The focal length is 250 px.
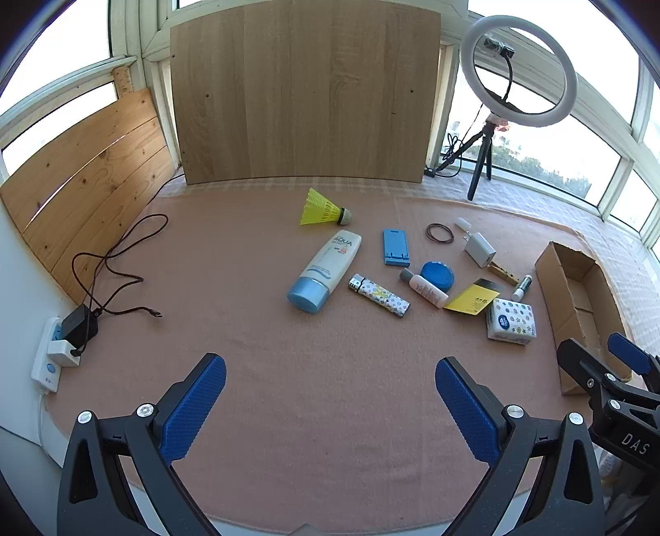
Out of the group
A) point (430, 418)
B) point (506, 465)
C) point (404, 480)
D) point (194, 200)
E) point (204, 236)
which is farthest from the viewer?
point (194, 200)

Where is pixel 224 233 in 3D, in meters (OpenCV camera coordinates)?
(-0.180, -0.081, 0.397)

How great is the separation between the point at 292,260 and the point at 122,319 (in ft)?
0.926

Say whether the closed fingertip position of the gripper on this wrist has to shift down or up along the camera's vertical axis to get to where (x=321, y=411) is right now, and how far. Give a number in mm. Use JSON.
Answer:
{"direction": "down", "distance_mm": 97}

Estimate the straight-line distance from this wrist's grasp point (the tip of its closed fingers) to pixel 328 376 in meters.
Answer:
0.144

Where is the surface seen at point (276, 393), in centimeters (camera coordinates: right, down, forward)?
(-5.8, 11.8, 24.3)

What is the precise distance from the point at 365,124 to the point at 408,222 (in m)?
0.222

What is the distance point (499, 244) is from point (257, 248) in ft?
1.416

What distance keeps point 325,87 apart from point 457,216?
0.361 metres

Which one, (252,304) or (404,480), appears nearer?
(404,480)

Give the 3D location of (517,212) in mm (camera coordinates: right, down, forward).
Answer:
(456, -169, 484)

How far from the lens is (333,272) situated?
1.031 feet

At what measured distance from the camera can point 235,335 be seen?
0.284m

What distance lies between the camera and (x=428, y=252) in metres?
0.378

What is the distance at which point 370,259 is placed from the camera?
364mm

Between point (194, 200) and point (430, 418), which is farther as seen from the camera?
point (194, 200)

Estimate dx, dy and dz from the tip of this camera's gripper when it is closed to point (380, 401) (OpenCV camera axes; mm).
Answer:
(52, 90, 110)

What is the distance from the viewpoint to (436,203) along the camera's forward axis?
467 mm

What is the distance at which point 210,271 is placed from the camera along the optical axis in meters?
0.345

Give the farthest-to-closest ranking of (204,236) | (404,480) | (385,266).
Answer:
(204,236)
(385,266)
(404,480)

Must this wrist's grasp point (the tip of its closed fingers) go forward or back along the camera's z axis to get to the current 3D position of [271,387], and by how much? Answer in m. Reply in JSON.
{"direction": "forward", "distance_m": 0.117}

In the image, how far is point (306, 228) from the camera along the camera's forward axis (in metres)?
0.404

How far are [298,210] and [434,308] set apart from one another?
0.922ft

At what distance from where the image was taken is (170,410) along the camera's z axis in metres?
0.062

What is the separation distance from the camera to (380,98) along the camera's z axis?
39.5cm

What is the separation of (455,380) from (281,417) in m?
0.200

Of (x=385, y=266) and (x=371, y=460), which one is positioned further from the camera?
(x=385, y=266)
